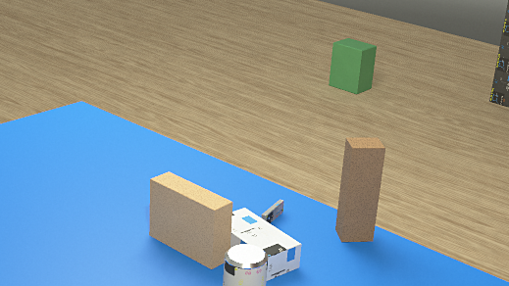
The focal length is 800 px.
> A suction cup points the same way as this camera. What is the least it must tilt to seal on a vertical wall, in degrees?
23 deg.
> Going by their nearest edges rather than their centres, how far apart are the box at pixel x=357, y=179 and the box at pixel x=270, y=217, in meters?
0.098 m.
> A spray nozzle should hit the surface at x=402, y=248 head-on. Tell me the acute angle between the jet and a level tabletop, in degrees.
90 deg.
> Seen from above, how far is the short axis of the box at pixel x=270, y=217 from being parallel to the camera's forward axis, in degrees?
61 deg.
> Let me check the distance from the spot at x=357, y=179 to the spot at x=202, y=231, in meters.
0.254 m.
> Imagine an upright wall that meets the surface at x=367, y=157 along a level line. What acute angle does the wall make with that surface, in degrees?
0 deg.
